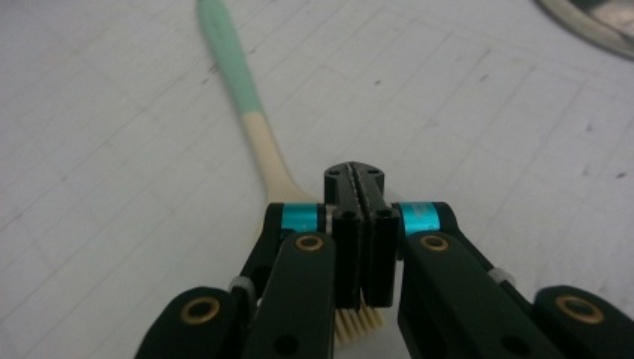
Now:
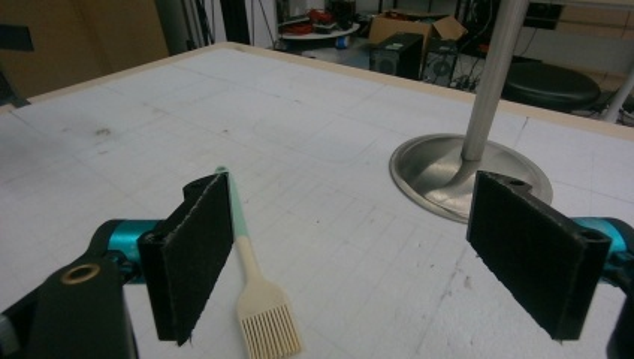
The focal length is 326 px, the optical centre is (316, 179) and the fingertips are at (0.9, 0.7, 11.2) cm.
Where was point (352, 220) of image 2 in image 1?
[444, 78]
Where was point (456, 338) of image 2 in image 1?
out of view
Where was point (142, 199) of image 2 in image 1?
[96, 57]
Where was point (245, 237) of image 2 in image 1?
[257, 114]
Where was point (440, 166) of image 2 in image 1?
out of view
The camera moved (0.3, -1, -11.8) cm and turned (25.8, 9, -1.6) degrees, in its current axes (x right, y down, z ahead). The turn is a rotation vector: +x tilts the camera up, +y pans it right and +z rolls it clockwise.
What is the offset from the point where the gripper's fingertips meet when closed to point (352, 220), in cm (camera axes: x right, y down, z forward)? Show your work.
Same point in image 1: (444, 78)
Lens distortion: small
Without the rotation = (444, 78) rotated by (-25.8, -9, 1.6) degrees = (385, 232)
Disparity in x = 385 − 352 = 33 px
Pixels from centre = 385 − 316 = 69 px
Depth = (focal length × move right − pixels from centre × move ahead) / disparity = (326 × 0.3 − 69 × (-11.8)) / 33 = (97.8 − (-814.2)) / 33 = 912 / 33 = 27.6 cm
Right of the camera = (x − centre x) × depth / focal length = (352 − 316) × 27.6 / 326 = 3.0 cm
Down from the camera = (y − centre y) × depth / focal length = (220 − 179) × 27.6 / 326 = 3.5 cm
From the fingertips = (right, down, depth) − fingertips = (3.0, 3.5, 27.6) − (0.9, 0.7, 11.2) = (2.1, 2.8, 16.4) cm
Would closing now pinch that exact spot? no
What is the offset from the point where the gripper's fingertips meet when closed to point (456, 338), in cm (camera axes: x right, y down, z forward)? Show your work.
Same point in image 1: out of view, so can't triangulate
Estimated depth ≈ 18.9 cm
Right of the camera ≈ 8.2 cm
Down from the camera ≈ 9.4 cm
From the fingertips = (right, down, depth) − fingertips = (8.2, 9.4, 18.9) − (0.9, 0.7, 11.2) = (7.3, 8.7, 7.7) cm
Would closing now pinch that exact spot? no
